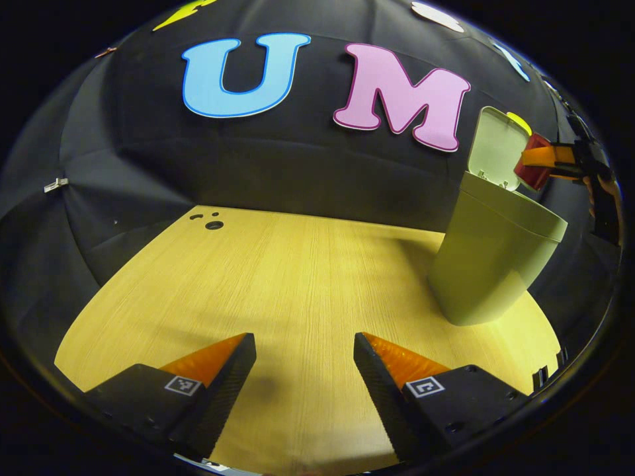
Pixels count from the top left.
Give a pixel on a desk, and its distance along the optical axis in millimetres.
(289, 278), 416 millimeters
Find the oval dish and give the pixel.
oval dish not visible
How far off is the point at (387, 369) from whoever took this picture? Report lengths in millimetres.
92
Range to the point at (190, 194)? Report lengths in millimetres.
586
